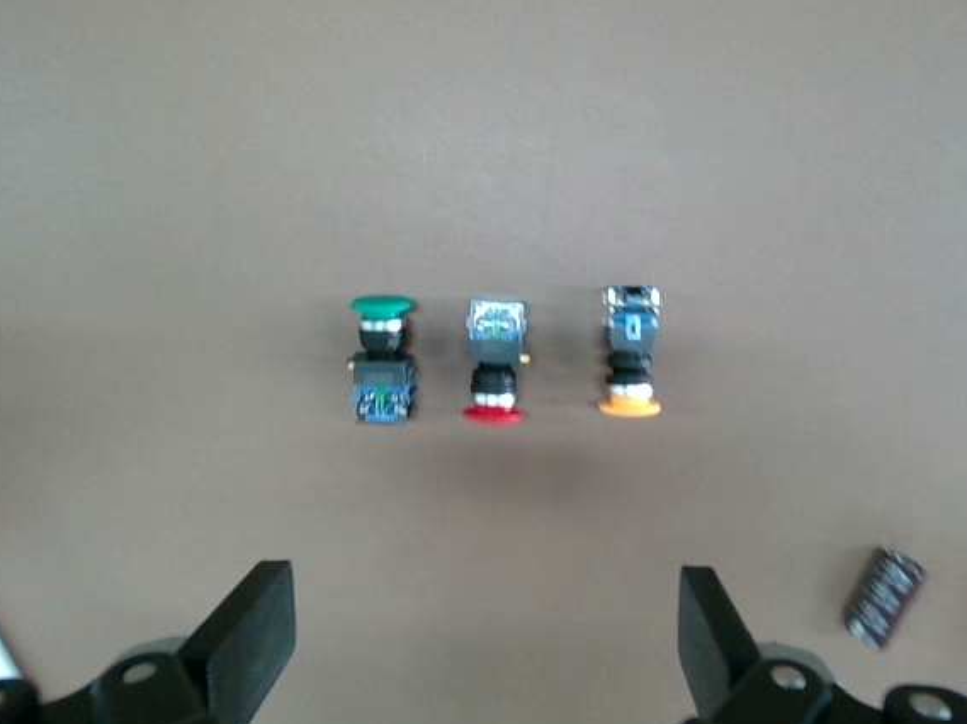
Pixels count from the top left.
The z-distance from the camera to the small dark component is 17 inches.
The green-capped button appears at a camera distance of 16 inches.
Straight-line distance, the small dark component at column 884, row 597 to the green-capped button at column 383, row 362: 14 inches.
